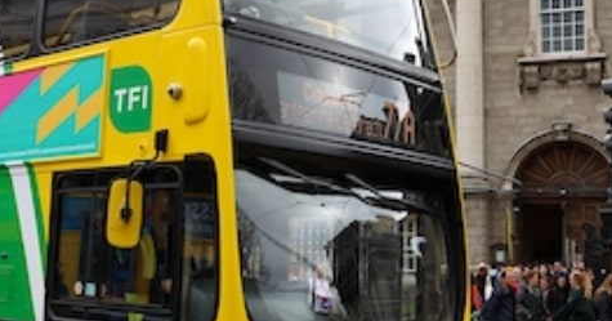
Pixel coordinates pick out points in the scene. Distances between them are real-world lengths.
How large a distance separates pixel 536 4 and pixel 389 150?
28280 millimetres

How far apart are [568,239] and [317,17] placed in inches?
1080

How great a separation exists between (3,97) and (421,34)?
3.00m

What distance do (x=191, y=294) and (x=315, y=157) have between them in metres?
1.11

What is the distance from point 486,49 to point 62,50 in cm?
2827

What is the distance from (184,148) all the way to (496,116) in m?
28.7

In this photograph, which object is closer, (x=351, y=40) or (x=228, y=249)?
(x=228, y=249)

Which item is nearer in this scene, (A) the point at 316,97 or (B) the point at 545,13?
(A) the point at 316,97

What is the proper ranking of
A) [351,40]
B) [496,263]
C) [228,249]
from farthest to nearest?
[496,263] > [351,40] > [228,249]

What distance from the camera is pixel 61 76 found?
20.6 ft

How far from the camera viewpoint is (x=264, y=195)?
536 cm

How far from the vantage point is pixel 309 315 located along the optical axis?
17.9ft

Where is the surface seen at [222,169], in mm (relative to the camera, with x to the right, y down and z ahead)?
(-452, 49, 5180)

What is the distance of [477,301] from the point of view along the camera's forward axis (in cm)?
2140

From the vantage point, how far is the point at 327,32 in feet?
20.0

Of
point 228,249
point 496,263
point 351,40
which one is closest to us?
point 228,249

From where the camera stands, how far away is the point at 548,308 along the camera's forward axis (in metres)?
18.2

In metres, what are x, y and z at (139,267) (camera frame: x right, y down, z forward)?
(-0.95, 0.61, 5.47)

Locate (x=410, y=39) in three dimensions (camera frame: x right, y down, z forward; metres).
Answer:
(0.71, -0.83, 6.79)

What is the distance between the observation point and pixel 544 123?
32449mm

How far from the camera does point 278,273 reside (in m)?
5.33

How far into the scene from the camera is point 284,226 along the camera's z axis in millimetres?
5409

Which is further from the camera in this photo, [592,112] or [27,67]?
[592,112]
